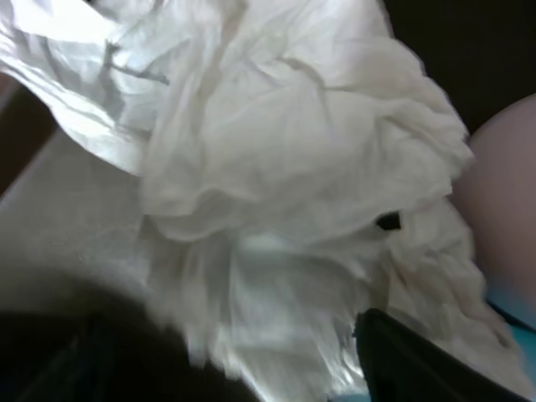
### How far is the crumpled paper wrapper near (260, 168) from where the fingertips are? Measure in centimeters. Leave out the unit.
4.4

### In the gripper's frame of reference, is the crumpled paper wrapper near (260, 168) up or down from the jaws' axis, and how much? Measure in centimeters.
3.6 up

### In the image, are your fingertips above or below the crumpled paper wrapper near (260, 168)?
below

